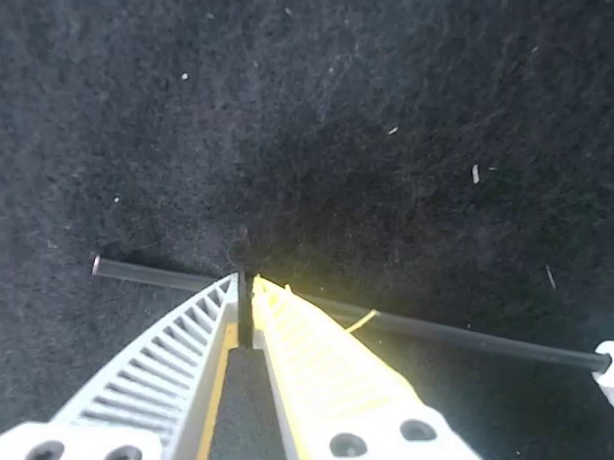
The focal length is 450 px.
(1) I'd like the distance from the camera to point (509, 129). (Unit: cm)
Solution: 10 centimeters.
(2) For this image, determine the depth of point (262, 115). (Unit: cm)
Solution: 10 centimeters.
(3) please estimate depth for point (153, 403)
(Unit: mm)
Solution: 78 millimeters.
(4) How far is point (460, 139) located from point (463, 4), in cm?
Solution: 3 centimeters.
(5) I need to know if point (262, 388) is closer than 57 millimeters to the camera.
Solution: Nope.
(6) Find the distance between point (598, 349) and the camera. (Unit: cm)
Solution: 12 centimeters.
